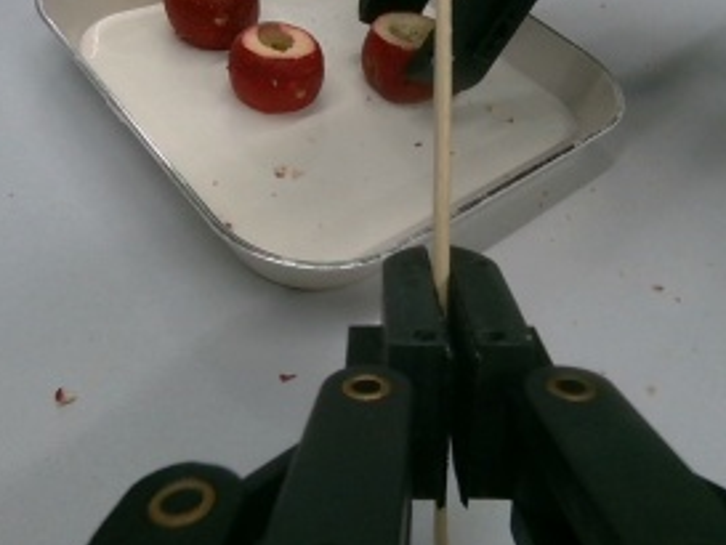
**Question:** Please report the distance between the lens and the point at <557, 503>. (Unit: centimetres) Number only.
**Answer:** 6.3

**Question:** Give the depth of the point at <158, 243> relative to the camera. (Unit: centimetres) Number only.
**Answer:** 14.8

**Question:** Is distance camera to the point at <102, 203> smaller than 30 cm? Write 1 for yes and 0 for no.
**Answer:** 1

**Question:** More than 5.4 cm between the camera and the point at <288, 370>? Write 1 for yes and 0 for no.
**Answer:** 1

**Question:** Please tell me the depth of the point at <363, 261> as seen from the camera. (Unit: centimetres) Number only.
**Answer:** 13.0

